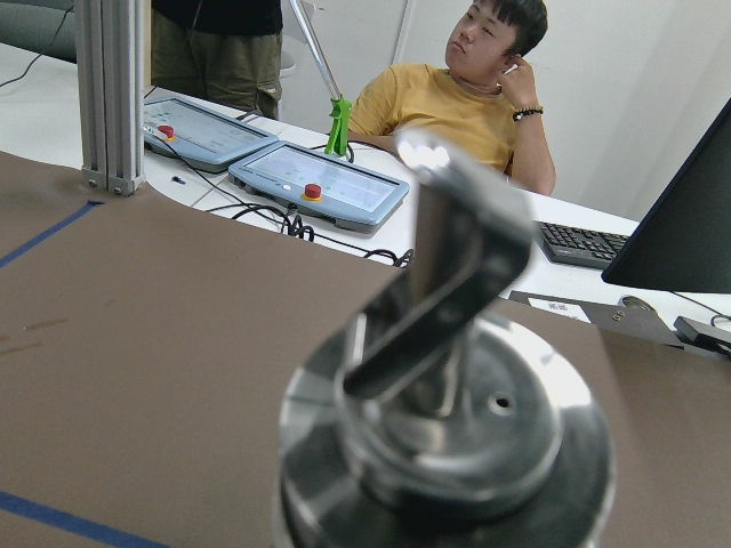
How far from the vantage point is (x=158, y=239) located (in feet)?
1.927

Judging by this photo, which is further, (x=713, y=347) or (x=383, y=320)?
(x=713, y=347)

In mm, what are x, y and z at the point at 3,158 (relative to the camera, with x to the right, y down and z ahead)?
(-452, -143, 656)

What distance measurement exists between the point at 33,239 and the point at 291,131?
0.768 m

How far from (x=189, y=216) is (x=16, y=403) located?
0.311 metres

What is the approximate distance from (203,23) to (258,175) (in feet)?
2.720

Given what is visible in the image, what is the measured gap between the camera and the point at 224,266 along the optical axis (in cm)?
57.2

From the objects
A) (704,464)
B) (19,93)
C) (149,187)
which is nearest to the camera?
(704,464)

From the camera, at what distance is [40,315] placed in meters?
0.452

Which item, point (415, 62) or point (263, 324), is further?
point (415, 62)

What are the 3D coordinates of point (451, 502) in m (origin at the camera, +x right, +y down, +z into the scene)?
(0.022, 0.059, 0.135)

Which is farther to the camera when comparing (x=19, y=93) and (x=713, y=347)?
(x=19, y=93)

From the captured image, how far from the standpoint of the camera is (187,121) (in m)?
1.082

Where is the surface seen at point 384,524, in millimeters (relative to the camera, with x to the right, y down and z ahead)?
(5, 65, 137)

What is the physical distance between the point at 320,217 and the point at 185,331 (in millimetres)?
460

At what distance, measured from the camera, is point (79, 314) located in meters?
0.464

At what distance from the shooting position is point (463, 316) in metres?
0.135

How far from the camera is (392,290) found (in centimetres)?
15.8

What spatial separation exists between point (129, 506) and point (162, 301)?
212 millimetres

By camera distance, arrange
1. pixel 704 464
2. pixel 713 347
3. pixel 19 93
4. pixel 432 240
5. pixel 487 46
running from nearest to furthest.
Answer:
1. pixel 432 240
2. pixel 704 464
3. pixel 713 347
4. pixel 19 93
5. pixel 487 46

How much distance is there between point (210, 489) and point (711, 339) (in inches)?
29.91

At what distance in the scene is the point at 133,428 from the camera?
381mm

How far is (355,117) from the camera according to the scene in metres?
1.435
